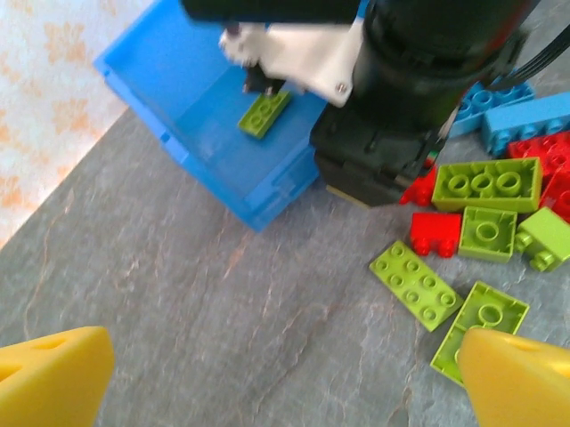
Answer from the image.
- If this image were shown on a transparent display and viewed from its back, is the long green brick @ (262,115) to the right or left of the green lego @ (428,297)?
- right
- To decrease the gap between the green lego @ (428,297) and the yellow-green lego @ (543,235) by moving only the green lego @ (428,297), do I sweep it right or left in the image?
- right
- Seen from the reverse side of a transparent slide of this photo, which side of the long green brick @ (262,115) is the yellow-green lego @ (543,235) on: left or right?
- left
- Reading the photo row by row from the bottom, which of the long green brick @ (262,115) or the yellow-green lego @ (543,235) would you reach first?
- the yellow-green lego
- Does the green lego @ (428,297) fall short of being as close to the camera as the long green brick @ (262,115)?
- no
